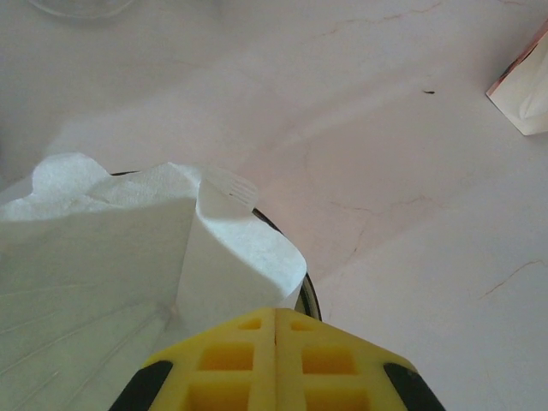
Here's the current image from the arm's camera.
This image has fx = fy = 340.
Prompt: Camera distance of point x=482, y=118? No need to be exact.
Response: 308 mm

Prompt: From the camera, how far is point x=448, y=169? No need to be exact.
Response: 298 mm

Prompt: What's the range from the camera to point x=443, y=378? No need to be exact.
Response: 281 mm

Prompt: If I'm looking through this camera, how far away is point x=443, y=110? No need to be exact.
Response: 302 mm

Prompt: How far does point x=439, y=12 lie from the point of view of this shot? No need to be exact.
Response: 311 mm

Prompt: Quick one: depth of point x=447, y=103? No need to be exact.
Response: 304 mm

